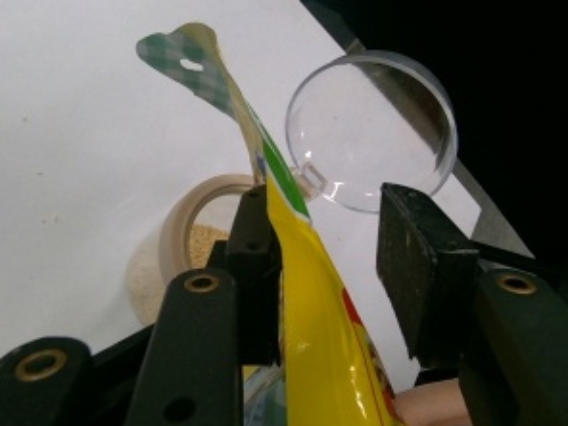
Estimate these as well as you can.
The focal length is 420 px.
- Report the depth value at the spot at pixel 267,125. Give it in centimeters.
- About 35.6 centimeters.
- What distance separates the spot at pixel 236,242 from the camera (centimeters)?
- About 8.7 centimeters.
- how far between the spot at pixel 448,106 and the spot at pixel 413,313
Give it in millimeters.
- About 109 millimeters.
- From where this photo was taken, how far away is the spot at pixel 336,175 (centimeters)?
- About 21.5 centimeters.
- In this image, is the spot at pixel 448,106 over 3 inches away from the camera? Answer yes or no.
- Yes.
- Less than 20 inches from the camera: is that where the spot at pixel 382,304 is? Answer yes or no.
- Yes.
